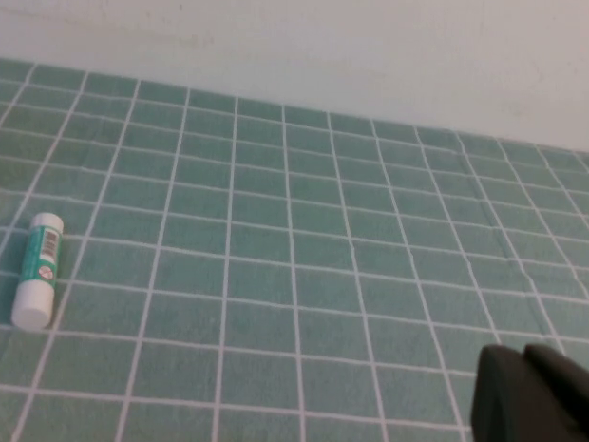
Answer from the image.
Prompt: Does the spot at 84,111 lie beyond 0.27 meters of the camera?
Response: yes

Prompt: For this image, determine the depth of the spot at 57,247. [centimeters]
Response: 36.1

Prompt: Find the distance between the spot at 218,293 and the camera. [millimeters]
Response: 384

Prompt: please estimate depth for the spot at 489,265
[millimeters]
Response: 483

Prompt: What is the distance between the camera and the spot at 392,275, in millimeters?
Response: 443

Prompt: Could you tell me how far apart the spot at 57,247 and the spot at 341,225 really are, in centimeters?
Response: 22.0

